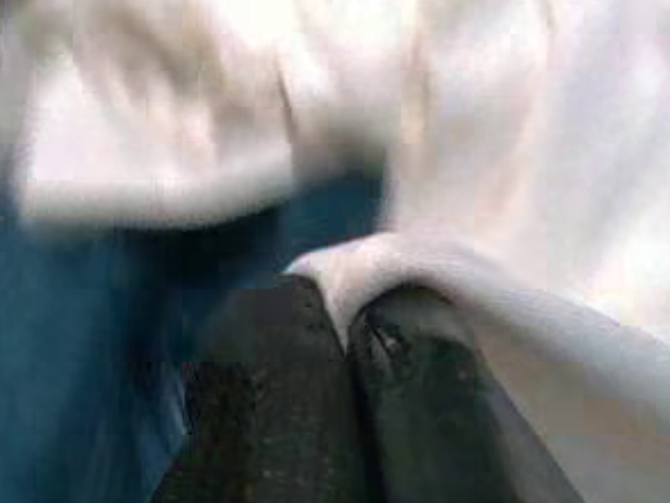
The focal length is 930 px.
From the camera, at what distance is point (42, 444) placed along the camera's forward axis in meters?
0.258

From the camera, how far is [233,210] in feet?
0.925

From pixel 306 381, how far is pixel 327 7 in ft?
0.752

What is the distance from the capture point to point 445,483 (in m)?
0.062

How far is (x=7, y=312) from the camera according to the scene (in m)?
0.316

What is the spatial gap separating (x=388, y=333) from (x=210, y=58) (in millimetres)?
227

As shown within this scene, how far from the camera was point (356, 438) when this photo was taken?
0.070m

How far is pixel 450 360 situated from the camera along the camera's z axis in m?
0.073

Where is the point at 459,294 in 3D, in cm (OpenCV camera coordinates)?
(1.2, 0.4, 9.0)

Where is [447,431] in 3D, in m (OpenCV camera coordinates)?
(0.008, 0.013, 0.066)

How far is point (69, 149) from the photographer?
0.938 feet

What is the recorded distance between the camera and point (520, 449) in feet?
0.217

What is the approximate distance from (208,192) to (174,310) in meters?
0.046

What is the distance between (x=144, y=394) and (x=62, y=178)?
0.071 m

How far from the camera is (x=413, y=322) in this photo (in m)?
0.079

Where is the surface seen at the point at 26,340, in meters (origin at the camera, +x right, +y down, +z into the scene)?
(-0.101, 0.029, 0.295)
